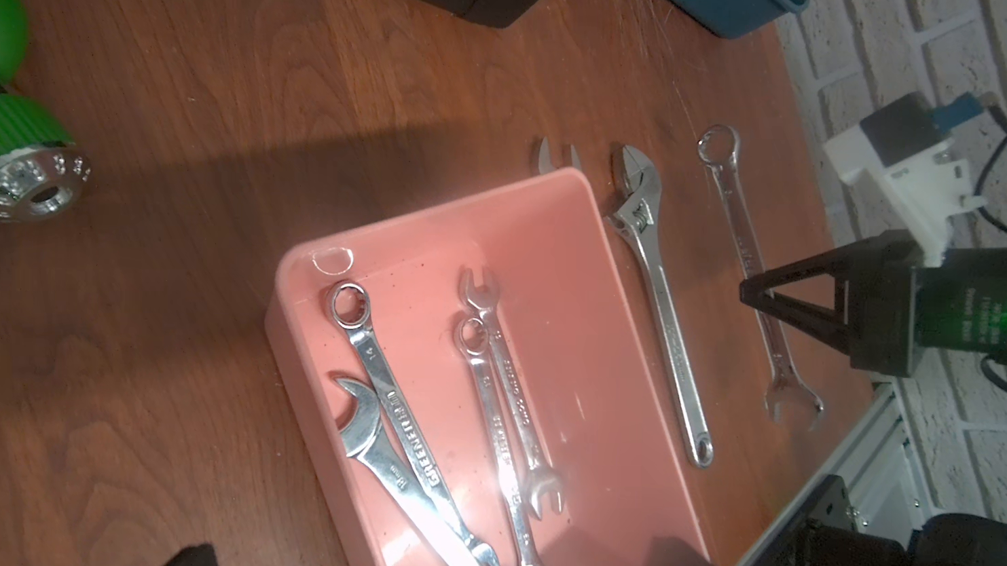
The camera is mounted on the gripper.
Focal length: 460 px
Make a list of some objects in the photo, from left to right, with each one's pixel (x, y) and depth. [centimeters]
silver open-end wrench: [541, 479], 28.2 cm
silver open-end wrench: [639, 181], 36.6 cm
silver open-end wrench: [787, 398], 45.7 cm

